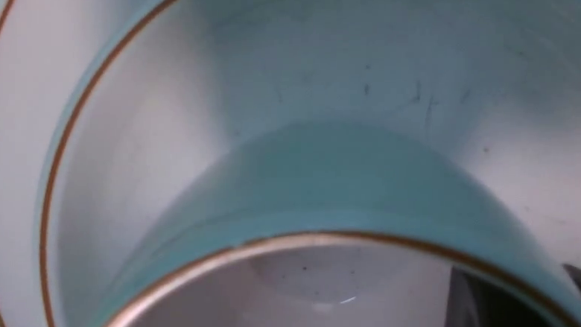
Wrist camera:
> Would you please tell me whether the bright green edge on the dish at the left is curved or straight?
The edge is brown, not green, and it's curved.
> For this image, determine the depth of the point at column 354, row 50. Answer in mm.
151 mm.
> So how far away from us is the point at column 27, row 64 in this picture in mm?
153 mm.
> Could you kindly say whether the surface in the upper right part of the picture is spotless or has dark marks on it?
It has several small dark marks on it.
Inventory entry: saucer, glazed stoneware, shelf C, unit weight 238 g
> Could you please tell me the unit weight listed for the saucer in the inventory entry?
The listed unit weight of the saucer is 238 g.
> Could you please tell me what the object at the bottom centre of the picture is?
It is a round, open, pale blue vessel with a brown rim, like a cup or small bowl.
